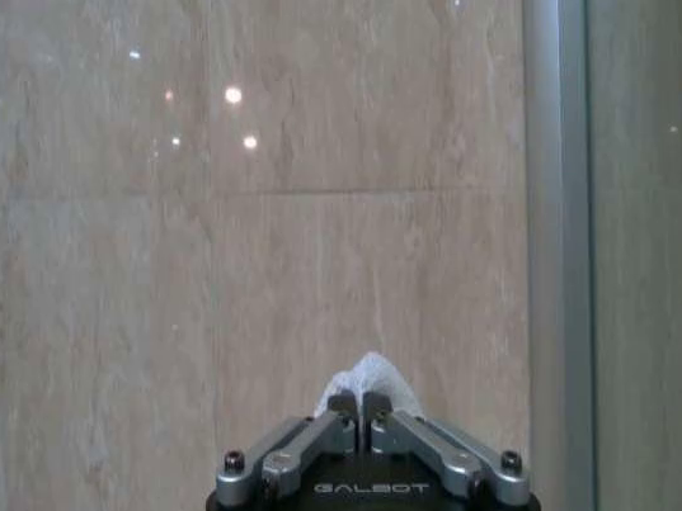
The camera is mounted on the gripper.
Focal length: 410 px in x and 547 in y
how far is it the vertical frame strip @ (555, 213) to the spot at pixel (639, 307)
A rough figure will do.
13 centimeters
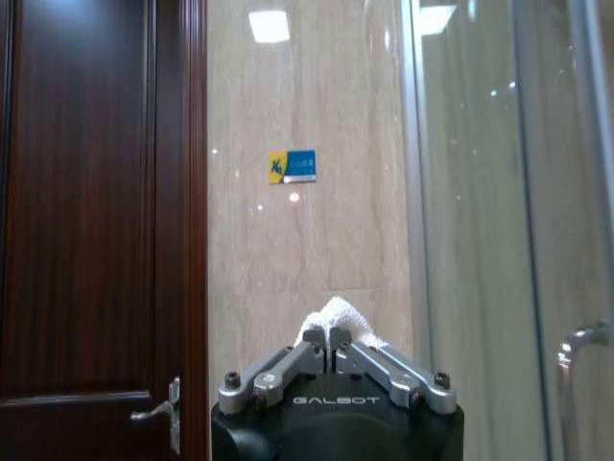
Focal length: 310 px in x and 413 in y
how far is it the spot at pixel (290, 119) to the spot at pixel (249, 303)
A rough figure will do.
37 centimeters
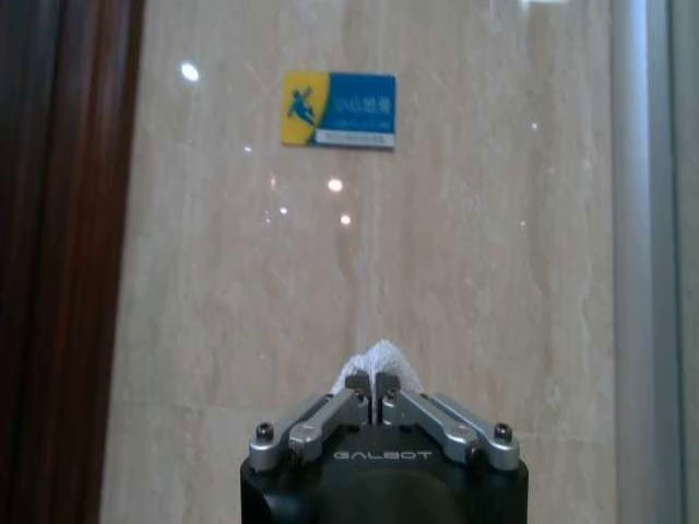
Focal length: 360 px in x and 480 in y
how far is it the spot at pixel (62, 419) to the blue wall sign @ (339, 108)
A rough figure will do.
37 centimeters
